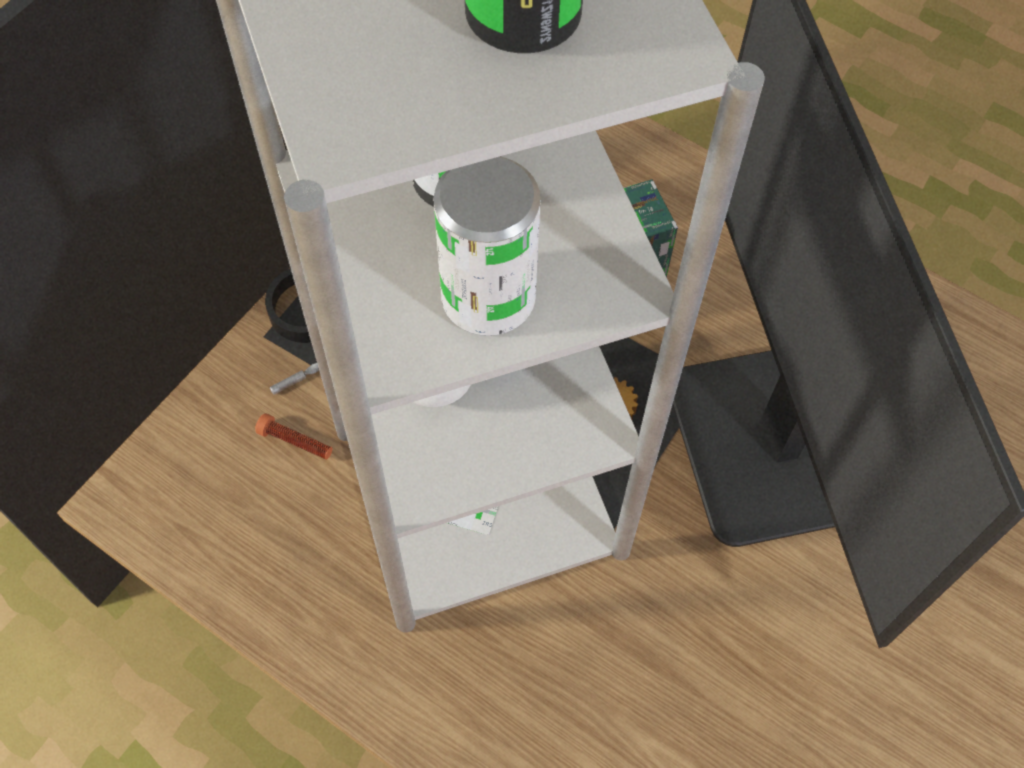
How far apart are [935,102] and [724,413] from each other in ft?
5.094

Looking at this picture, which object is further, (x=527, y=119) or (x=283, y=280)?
(x=283, y=280)

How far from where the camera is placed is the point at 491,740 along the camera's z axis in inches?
46.75

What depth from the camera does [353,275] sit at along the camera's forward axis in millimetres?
856

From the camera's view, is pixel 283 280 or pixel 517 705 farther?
pixel 283 280

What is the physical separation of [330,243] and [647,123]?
1.001 meters

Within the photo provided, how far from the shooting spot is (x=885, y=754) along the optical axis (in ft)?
3.887

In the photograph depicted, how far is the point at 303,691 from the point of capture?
47.56 inches

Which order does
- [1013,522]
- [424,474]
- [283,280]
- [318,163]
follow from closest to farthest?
[318,163]
[1013,522]
[424,474]
[283,280]

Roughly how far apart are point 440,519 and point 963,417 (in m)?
0.429

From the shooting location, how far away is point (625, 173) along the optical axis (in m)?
1.512

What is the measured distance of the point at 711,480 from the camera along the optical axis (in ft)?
4.288

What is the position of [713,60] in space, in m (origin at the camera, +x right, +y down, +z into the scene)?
(0.107, -0.171, 0.636)

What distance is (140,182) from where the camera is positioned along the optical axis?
5.016 feet

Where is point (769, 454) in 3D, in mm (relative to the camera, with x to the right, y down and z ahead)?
(283, 78, 1322)

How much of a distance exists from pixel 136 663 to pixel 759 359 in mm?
1215

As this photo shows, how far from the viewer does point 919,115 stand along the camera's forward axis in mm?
2572
